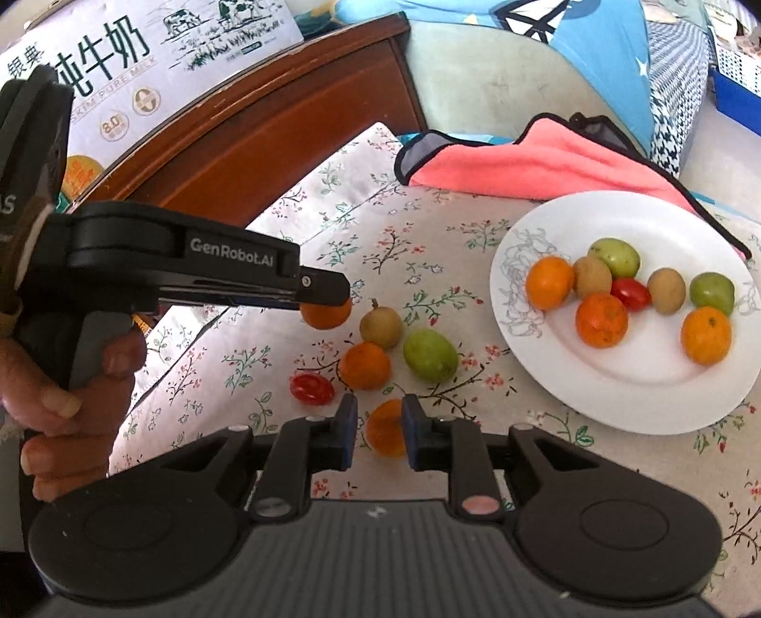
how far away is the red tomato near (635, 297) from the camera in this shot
About 16.9 centimetres from the camera.
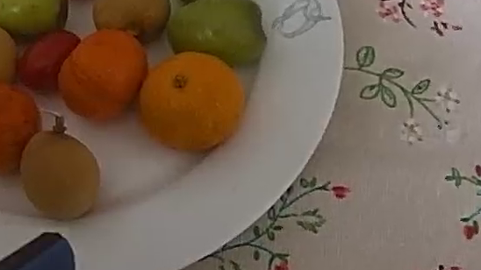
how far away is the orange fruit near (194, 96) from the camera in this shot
About 20.8 centimetres from the camera.
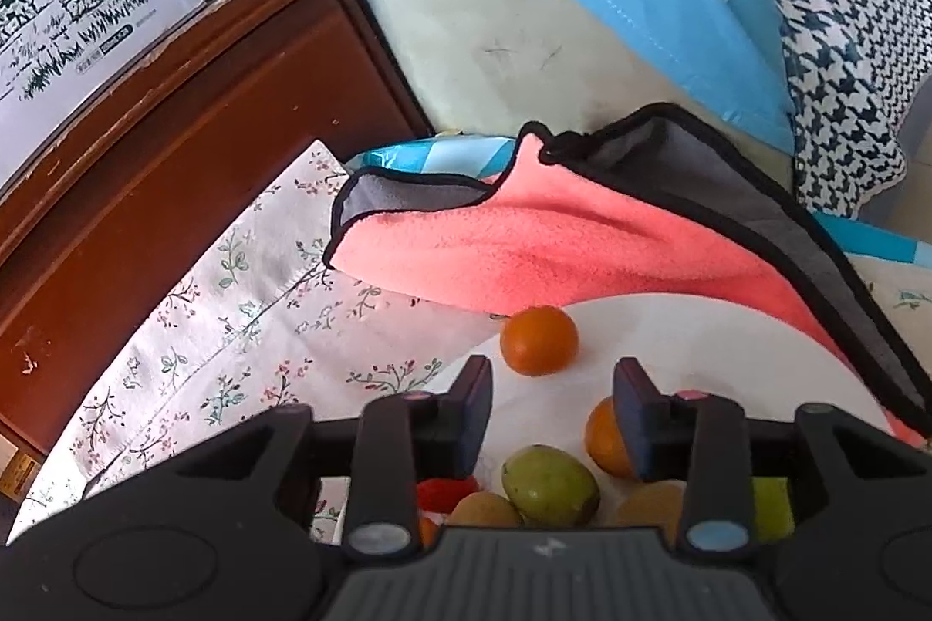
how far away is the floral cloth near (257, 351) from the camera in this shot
About 32.5 centimetres from the camera.
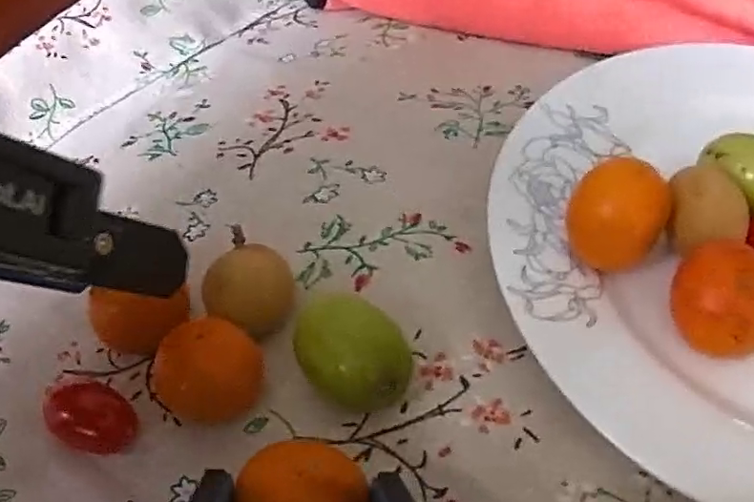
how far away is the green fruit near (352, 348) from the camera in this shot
About 17.8 centimetres from the camera.
